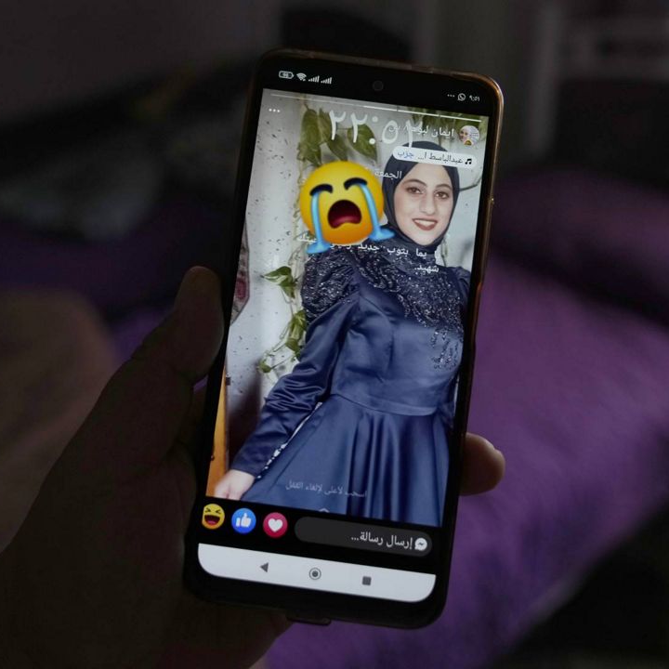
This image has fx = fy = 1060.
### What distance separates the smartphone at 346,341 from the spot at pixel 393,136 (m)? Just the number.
0.060

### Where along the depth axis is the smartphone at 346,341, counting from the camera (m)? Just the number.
0.299

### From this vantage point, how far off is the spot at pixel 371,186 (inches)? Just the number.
11.7

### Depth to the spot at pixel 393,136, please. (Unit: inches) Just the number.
11.8

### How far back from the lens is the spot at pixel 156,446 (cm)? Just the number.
31.1

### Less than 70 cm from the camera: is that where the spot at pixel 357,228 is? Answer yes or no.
Yes

